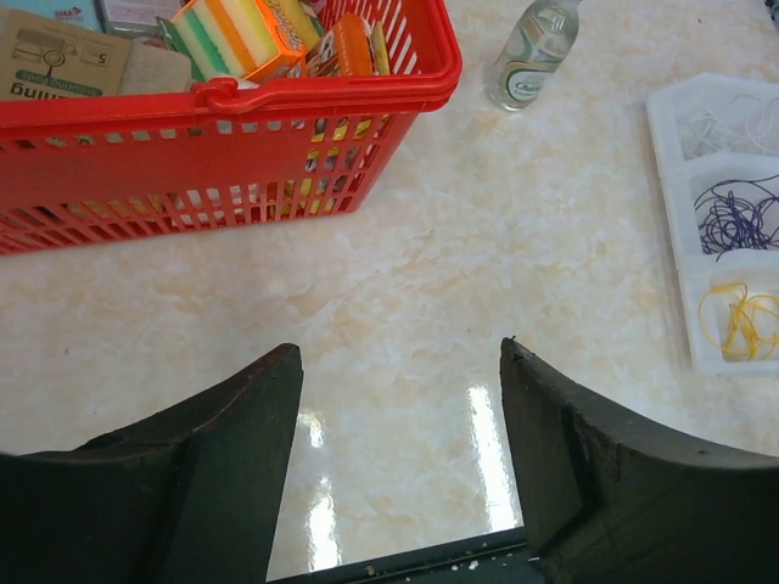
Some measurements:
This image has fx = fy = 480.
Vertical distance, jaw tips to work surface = 12.7 inches.
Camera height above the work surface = 18.4 inches.
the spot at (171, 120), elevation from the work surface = 9.0 inches.
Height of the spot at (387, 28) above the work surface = 7.1 inches.
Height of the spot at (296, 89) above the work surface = 9.6 inches.
